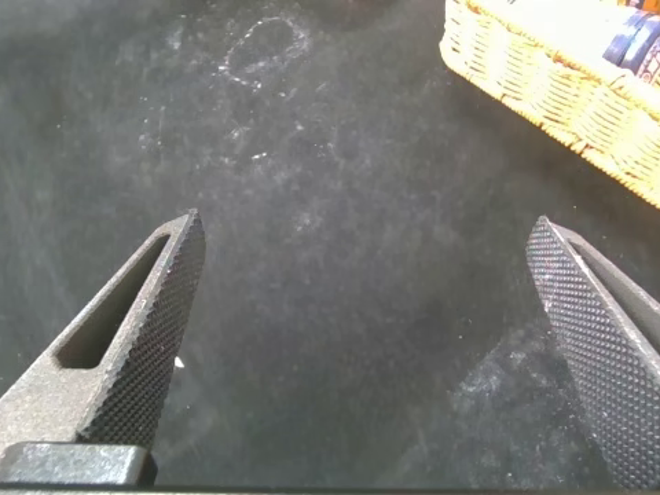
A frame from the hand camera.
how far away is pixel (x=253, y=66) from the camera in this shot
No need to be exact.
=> 362 millimetres
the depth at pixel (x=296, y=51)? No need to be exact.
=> 357 millimetres
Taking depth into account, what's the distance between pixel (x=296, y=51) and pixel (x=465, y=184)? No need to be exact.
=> 179 millimetres
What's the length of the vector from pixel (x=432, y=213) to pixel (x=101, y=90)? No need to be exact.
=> 315 millimetres
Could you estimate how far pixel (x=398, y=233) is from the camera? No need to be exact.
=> 278 millimetres
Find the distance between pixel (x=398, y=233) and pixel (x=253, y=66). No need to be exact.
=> 191 millimetres
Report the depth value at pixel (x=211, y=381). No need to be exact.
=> 272 millimetres
